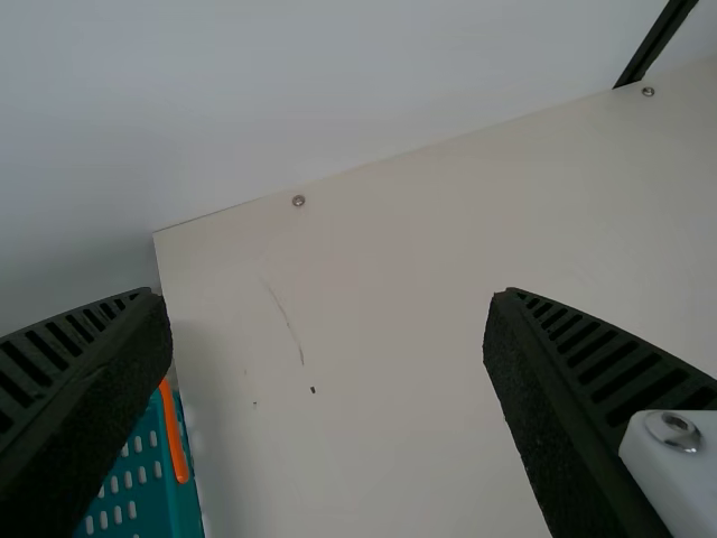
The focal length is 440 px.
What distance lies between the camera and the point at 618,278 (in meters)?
0.444

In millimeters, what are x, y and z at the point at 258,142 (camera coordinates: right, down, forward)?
(-97, -115, 421)

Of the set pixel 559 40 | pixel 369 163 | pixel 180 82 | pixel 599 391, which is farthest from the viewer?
pixel 369 163

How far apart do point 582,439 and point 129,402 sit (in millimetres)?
88

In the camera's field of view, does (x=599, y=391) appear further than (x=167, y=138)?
No

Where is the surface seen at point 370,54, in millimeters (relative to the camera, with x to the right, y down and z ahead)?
(10, -175, 367)

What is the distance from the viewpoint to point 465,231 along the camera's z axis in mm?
474

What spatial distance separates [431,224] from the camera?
1.572 feet

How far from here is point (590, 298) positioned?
0.439 metres

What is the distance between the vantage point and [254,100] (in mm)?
373

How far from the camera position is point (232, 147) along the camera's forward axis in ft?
1.367

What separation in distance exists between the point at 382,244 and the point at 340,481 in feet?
0.774

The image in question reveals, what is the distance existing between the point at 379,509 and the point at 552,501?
1.171ft

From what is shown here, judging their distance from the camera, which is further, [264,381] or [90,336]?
[264,381]

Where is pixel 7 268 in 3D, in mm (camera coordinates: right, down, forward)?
(-386, 7, 475)

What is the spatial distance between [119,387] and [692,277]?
1.713 ft

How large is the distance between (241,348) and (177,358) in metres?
0.067

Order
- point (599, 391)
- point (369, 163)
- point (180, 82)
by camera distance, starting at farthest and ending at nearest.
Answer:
point (369, 163) > point (180, 82) > point (599, 391)

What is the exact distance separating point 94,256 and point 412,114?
0.396 metres

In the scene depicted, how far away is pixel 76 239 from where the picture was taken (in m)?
0.467

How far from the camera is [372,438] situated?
1.335 ft

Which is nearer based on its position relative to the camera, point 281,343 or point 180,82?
point 180,82

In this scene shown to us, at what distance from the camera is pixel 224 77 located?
0.342 m
